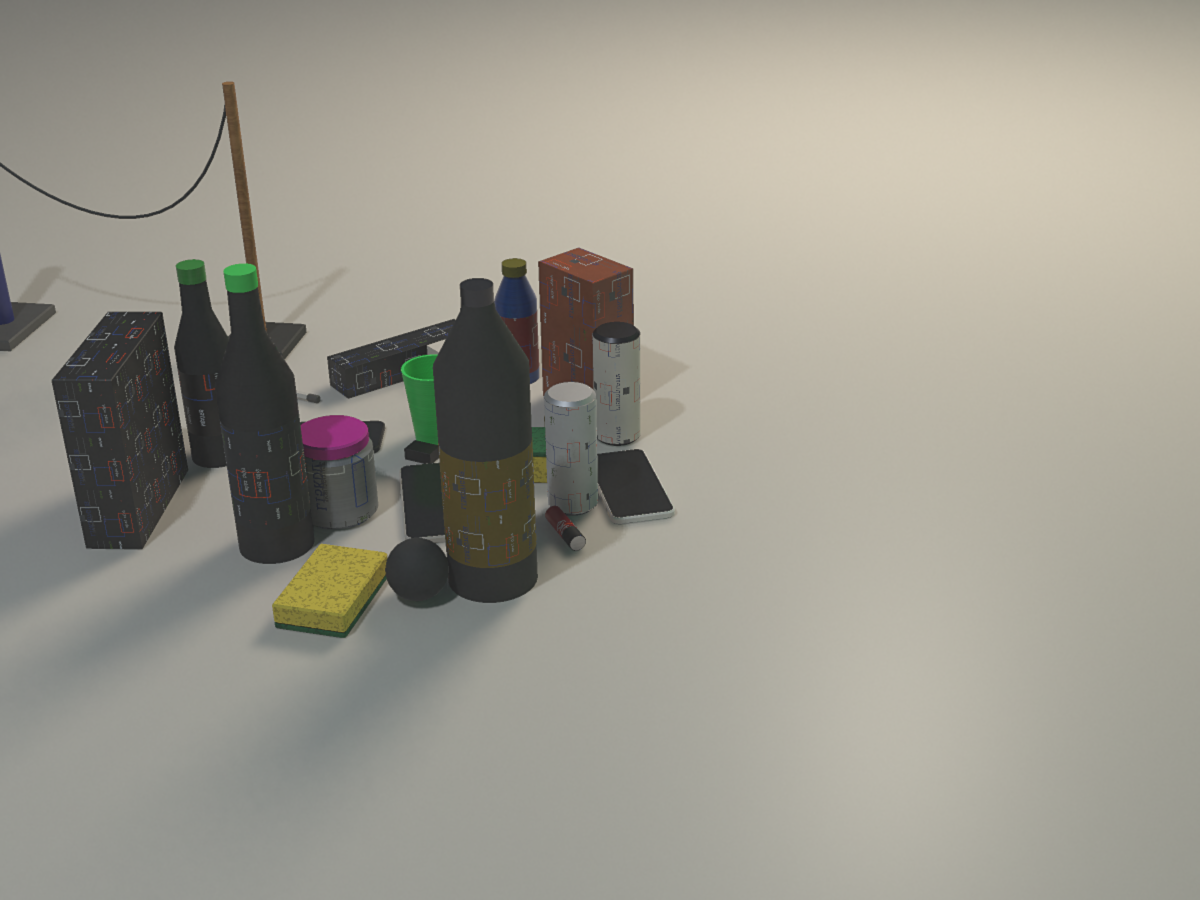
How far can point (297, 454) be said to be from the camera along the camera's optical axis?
151.4 centimetres

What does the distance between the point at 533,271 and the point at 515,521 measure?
32.88 inches

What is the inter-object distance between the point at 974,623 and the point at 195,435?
0.859 m

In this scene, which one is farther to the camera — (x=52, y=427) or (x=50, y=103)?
(x=50, y=103)

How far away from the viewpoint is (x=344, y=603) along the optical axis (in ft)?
4.708

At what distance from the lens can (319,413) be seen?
72.23 inches

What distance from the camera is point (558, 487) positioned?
1.603 m

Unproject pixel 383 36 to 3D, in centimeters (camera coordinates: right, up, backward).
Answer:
(-48.4, 92.4, -344.9)

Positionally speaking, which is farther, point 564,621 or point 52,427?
point 52,427

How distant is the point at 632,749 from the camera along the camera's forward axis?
4.224 ft

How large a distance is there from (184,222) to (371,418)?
0.775 metres

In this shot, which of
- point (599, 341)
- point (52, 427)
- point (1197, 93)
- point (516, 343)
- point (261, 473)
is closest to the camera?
point (516, 343)

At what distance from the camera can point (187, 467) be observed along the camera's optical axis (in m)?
1.713

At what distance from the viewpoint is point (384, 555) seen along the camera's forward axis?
4.947 ft

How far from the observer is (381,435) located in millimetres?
1768

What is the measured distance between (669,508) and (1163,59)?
6.872 ft

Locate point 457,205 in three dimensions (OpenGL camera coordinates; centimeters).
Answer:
(-22.8, 39.1, -246.6)
